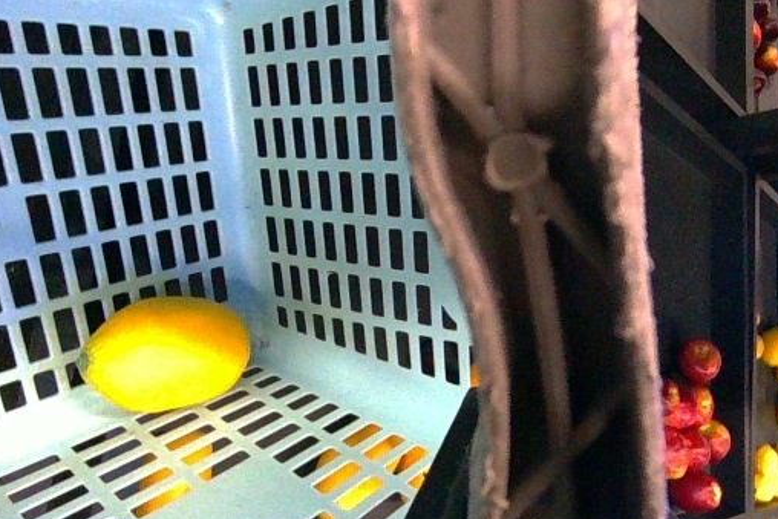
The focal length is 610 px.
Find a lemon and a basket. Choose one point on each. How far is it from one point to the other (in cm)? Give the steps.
Lemon: pixel (167, 351), depth: about 28.1 cm
Basket: pixel (351, 161), depth: about 28.4 cm
Offset across the image: about 12.2 cm
Depth offset = 28.4 - 28.1 = 0.3 cm
Total distance = sqrt(offset across the image^2 + depth offset^2) = sqrt(12.2^2 + 0.3^2) = 12.2 cm
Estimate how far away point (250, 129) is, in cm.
32.3
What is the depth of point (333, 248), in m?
0.31
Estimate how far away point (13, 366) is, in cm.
27.5
